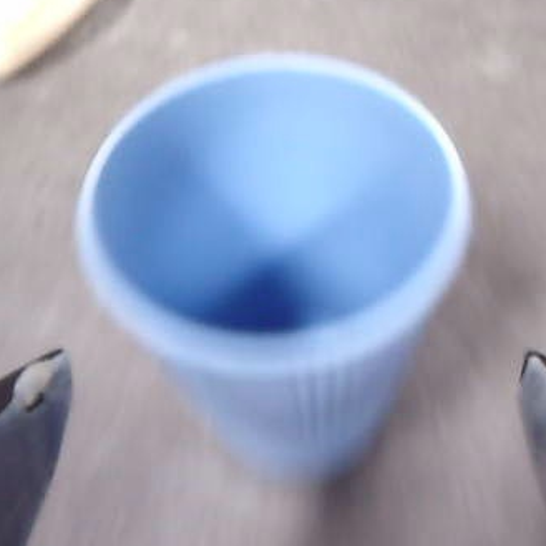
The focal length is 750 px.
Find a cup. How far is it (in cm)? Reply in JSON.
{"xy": [274, 209], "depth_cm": 19.9}
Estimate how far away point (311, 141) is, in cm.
18.6
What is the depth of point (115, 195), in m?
0.16
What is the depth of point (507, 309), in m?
0.26
